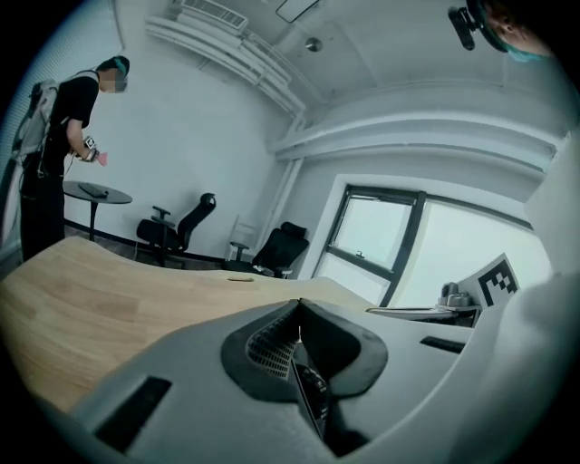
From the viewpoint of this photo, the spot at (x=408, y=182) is 1.01 m away.
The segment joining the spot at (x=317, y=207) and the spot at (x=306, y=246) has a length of 0.49 m.
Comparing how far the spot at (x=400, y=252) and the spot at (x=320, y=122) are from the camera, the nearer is the spot at (x=400, y=252).
